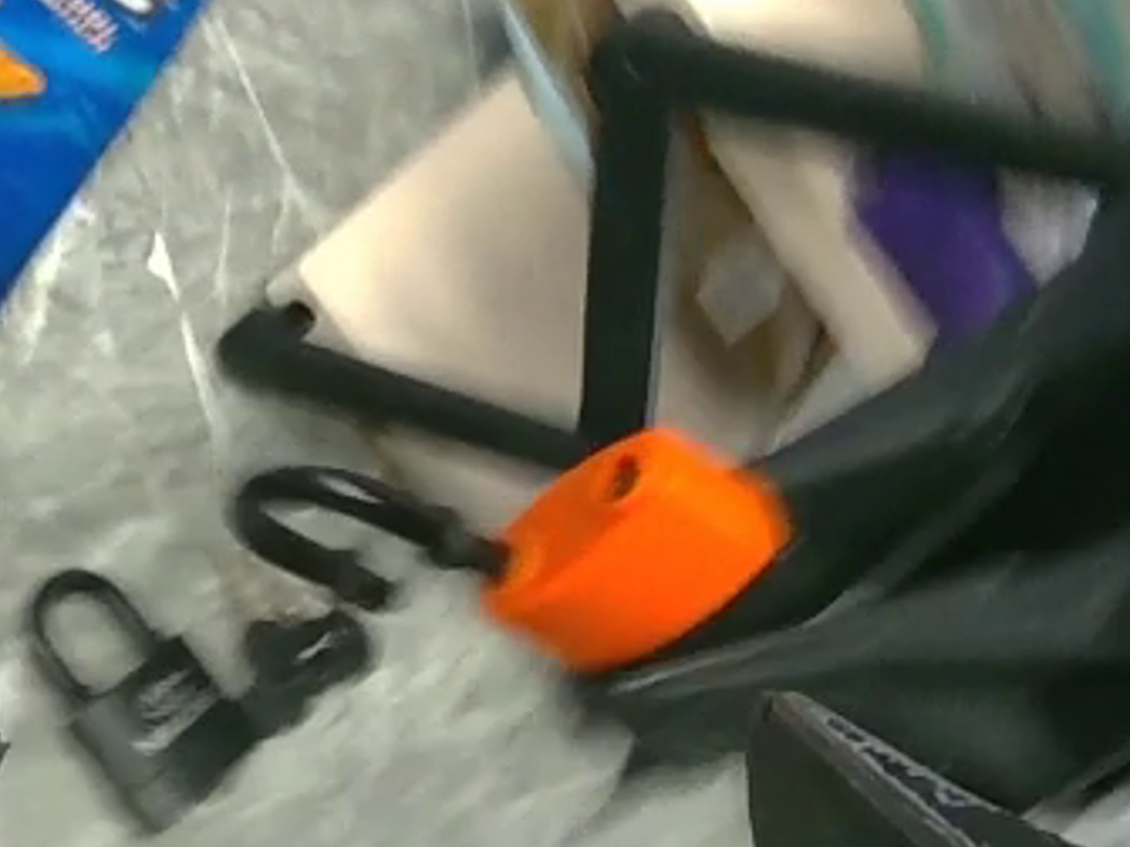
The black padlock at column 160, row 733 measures 47 mm across.
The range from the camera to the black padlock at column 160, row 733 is 433 mm.
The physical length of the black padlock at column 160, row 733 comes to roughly 91 mm.
